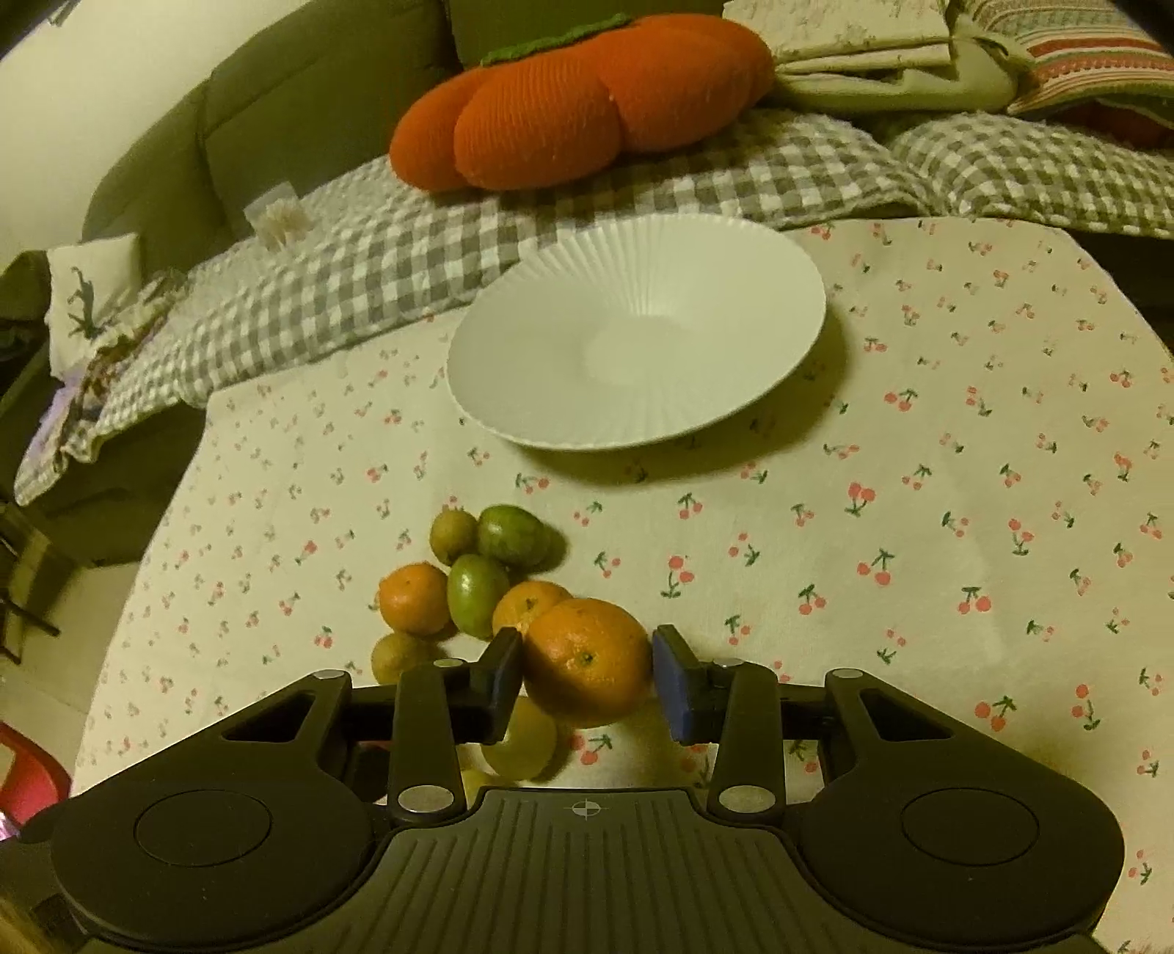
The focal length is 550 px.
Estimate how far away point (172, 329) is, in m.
0.63
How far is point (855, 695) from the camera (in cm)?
7.9
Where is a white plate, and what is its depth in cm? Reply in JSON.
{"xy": [642, 329], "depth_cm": 31.8}
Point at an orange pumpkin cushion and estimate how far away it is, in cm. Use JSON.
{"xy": [658, 84], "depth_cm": 30.0}
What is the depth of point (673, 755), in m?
0.18
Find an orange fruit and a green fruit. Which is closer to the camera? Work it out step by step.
Orange fruit: pixel (585, 654), depth ≈ 12.5 cm
Green fruit: pixel (478, 581), depth ≈ 22.2 cm
Comparison: 12.5 < 22.2
Answer: orange fruit
